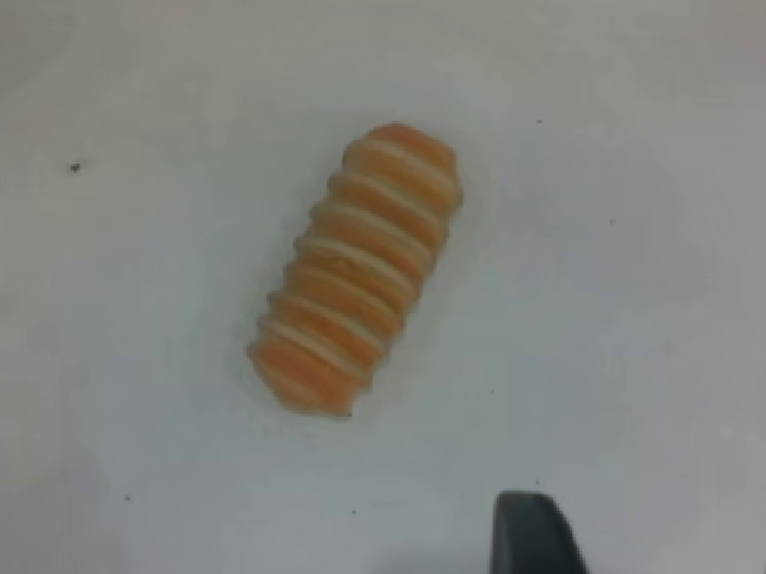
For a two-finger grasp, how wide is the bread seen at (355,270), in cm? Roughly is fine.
6 cm
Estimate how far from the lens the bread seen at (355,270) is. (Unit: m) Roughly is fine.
0.39 m
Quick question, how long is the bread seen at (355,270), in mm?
146 mm
